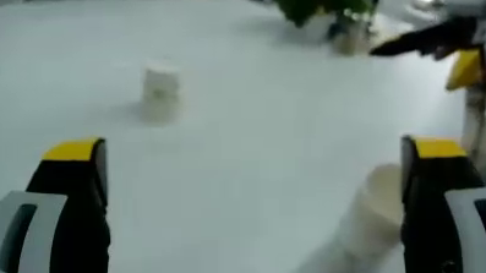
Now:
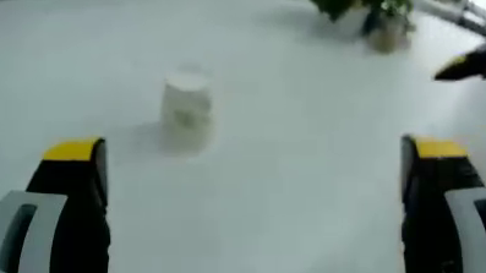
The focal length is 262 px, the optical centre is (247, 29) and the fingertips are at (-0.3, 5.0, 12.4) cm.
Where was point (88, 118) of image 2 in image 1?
[79, 120]
